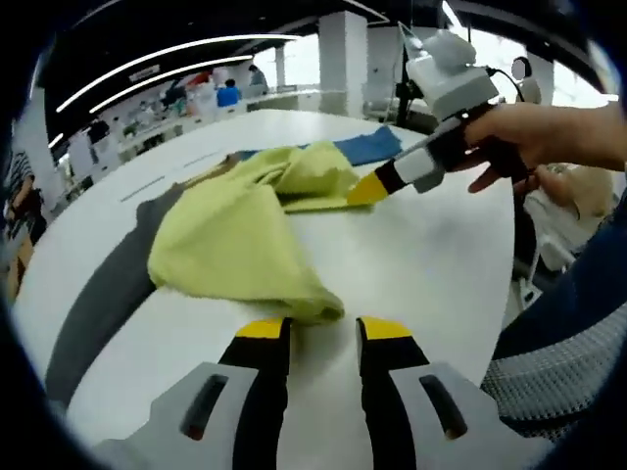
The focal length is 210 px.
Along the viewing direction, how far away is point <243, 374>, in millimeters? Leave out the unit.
57

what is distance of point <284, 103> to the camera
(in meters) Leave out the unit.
2.683

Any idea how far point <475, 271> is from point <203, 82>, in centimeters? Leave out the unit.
650.1

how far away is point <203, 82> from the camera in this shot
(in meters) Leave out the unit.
3.906

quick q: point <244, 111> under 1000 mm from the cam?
No

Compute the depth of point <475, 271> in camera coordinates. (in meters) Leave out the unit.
0.147

